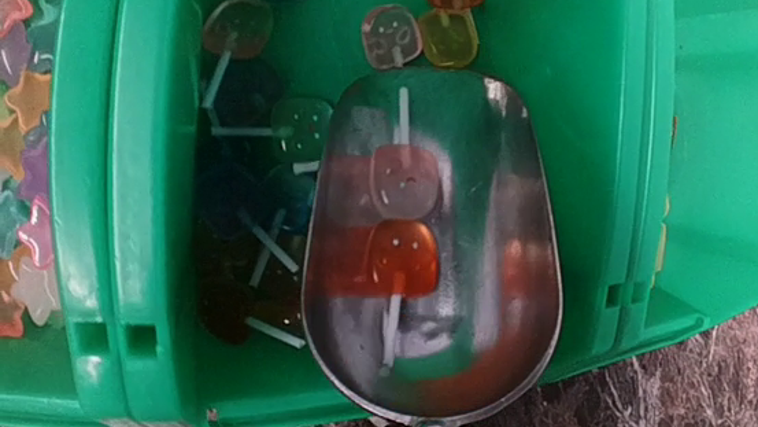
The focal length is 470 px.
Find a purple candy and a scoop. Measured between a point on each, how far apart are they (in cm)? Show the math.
Purple candy: pixel (34, 157), depth ≈ 11.4 cm
Scoop: pixel (476, 341), depth ≈ 10.3 cm
Gap in the image plane ≈ 14.5 cm
Depth gap = 11.4 - 10.3 = 1.1 cm
Total distance = sqrt(gap in the image plane^2 + depth gap^2) = sqrt(14.5^2 + 1.1^2) = 14.5 cm
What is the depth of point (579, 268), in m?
0.122
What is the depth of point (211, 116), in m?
0.130
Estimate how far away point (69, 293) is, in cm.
6.5
